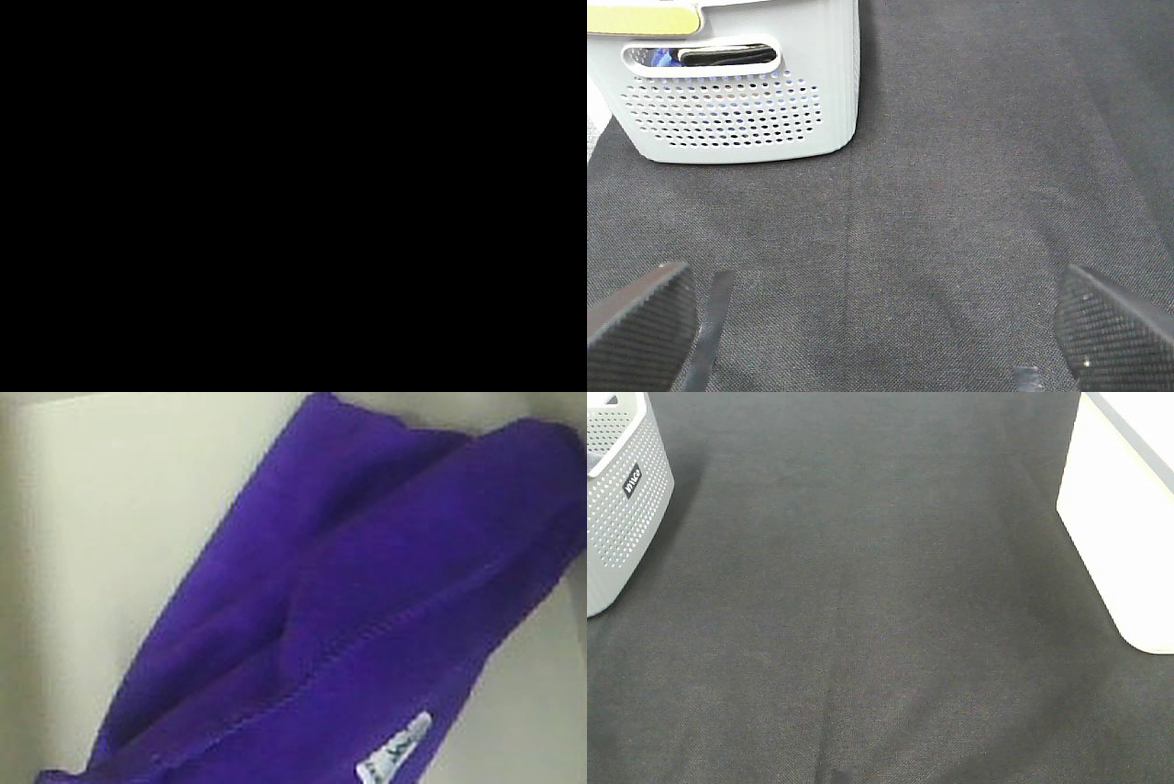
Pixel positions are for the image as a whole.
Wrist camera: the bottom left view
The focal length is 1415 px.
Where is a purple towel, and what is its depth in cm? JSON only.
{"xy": [332, 687], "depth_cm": 34.9}
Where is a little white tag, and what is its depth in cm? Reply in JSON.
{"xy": [390, 768], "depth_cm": 35.7}
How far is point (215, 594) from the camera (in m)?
0.37
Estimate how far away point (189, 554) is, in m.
0.38
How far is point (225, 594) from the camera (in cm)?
37.4
